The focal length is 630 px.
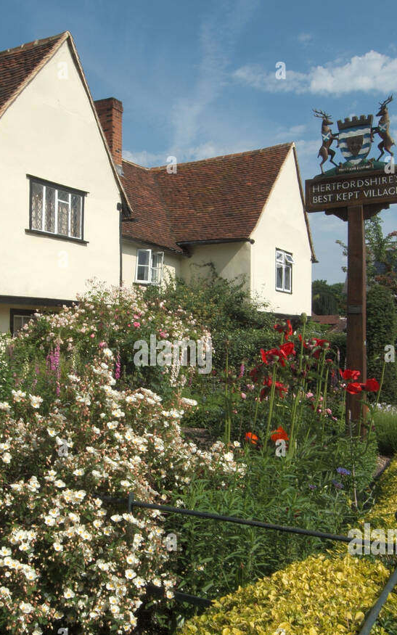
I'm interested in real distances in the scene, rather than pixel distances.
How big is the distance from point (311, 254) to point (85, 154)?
41.2ft

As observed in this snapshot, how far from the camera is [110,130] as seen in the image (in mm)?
17445

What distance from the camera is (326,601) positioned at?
2.66 meters

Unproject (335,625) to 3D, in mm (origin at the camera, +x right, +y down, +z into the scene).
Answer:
(552, 1235, 2433)

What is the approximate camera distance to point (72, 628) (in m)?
3.53

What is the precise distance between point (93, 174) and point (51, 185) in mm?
1476

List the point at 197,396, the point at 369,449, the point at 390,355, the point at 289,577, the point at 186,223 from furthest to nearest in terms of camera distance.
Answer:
the point at 186,223 → the point at 390,355 → the point at 197,396 → the point at 369,449 → the point at 289,577

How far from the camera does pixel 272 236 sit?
20931 mm

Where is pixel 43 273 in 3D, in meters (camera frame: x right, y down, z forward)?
(-2.95, -0.82, 12.01)

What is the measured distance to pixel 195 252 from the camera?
20245 millimetres

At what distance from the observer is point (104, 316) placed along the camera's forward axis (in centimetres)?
1143

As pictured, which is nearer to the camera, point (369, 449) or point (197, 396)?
point (369, 449)

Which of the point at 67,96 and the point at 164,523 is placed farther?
the point at 67,96

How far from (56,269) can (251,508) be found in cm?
890

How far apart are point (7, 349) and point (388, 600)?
22.7ft

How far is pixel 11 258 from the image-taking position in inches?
442

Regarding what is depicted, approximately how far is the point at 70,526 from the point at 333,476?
2.98 metres

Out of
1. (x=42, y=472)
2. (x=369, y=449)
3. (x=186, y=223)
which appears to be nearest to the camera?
(x=42, y=472)

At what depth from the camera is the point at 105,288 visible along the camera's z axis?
13788mm

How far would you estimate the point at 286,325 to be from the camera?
6626mm

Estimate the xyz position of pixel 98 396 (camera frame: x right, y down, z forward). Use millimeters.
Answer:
(-715, 563, 4435)

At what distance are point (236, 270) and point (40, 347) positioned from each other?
10.0 meters

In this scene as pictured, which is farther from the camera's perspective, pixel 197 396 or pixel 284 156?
pixel 284 156
